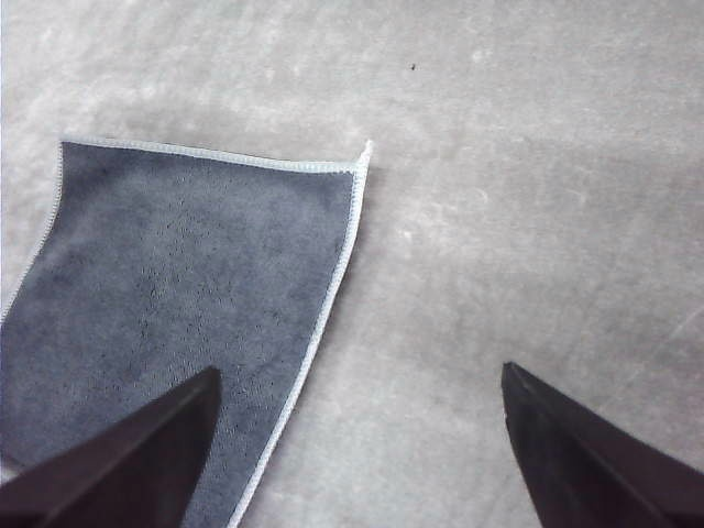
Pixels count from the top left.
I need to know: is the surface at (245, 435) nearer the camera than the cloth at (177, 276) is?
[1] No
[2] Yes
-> [2]
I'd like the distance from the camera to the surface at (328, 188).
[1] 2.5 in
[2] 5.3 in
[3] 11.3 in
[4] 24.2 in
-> [3]
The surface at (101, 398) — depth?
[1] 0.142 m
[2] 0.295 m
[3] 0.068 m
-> [2]
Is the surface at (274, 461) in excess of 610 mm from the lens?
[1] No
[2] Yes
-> [1]
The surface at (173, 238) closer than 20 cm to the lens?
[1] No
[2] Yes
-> [1]
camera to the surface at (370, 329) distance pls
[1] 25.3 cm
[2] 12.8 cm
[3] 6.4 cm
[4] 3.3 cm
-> [1]
